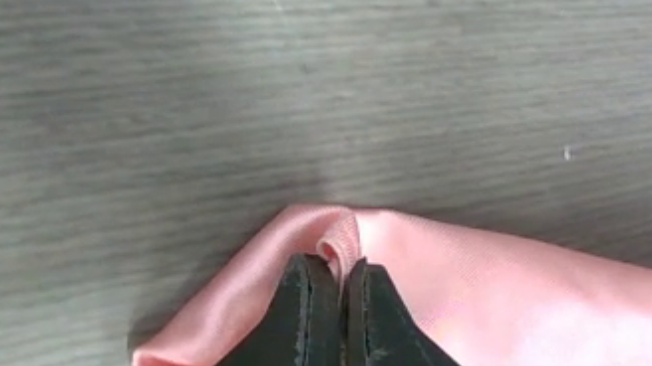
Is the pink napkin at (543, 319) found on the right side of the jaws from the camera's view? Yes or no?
yes
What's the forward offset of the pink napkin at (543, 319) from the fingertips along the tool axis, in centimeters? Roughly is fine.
1
